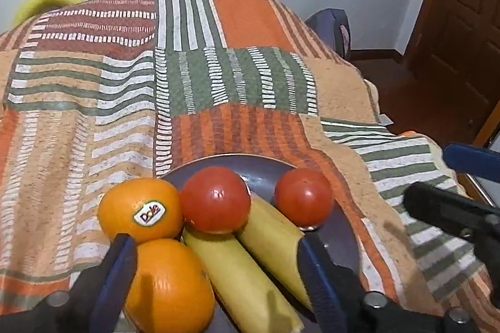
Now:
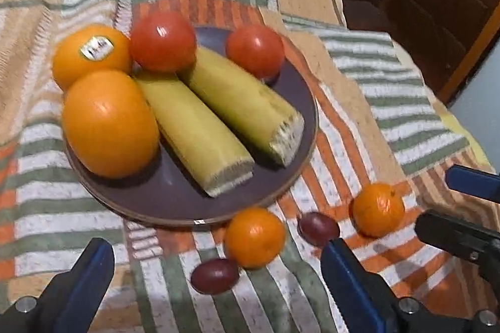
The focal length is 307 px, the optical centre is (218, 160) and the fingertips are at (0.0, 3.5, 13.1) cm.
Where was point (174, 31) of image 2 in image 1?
[227, 193]
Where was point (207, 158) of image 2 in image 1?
[259, 325]
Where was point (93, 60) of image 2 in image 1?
[146, 226]
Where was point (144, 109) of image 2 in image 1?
[201, 284]
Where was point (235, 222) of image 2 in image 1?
out of view
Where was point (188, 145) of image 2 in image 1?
[241, 309]
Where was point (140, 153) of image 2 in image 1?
[199, 324]
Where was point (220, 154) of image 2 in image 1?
[272, 322]
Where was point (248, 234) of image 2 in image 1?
out of view
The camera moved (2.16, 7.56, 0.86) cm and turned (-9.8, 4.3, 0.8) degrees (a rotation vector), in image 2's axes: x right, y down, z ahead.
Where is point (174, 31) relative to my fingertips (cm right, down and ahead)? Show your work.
Same point in image 1: (227, 193)
Lens distortion: too large to triangulate
Depth by eye: about 19.1 cm
Right of the camera: about -3.0 cm
Down from the camera: about -8.7 cm
From the fingertips = (right, down, depth) - fingertips = (-3.0, -8.7, 19.1) - (0.0, 3.5, 13.1) = (-3.0, -12.2, 6.0) cm
Between the fingers? no
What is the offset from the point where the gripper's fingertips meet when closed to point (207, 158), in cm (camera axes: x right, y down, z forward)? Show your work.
Same point in image 1: (259, 325)
Lens distortion: too large to triangulate
Depth by eye: about 17.8 cm
Right of the camera = (x - centre x) * depth / focal length = (207 - 218) * 17.8 / 307 = -0.6 cm
Down from the camera = (y - centre y) * depth / focal length = (158 - 160) * 17.8 / 307 = -0.1 cm
From the fingertips = (right, down, depth) - fingertips = (-0.6, -0.1, 17.8) - (0.0, 3.5, 13.1) = (-0.6, -3.6, 4.7) cm
Between the fingers? no
